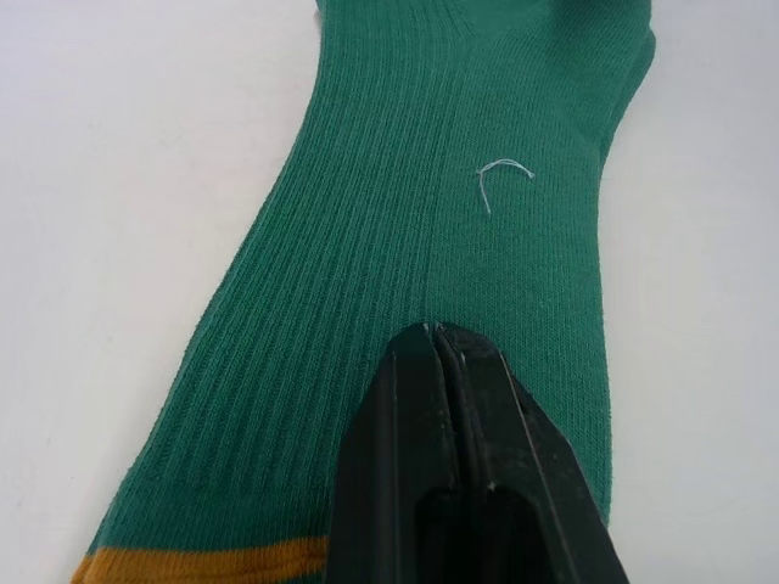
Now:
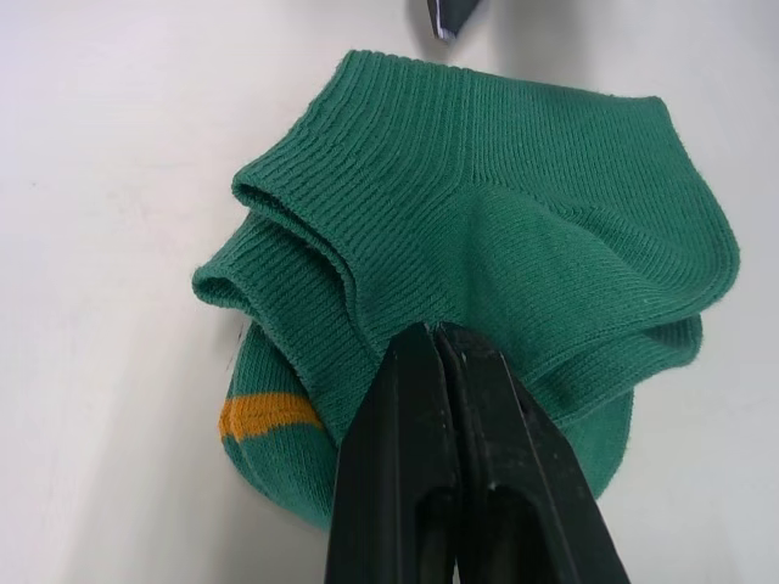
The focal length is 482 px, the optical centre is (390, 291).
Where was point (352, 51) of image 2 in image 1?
out of view
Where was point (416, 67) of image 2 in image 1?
out of view
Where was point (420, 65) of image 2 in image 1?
out of view
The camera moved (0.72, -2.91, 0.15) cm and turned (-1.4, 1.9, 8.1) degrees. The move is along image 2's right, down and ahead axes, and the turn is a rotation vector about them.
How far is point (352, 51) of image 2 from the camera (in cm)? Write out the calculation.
Match in image 1: out of view, so can't triangulate
Estimated depth ≈ 11.5 cm
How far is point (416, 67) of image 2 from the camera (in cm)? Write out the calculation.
Match in image 1: out of view, so can't triangulate
Estimated depth ≈ 12.1 cm
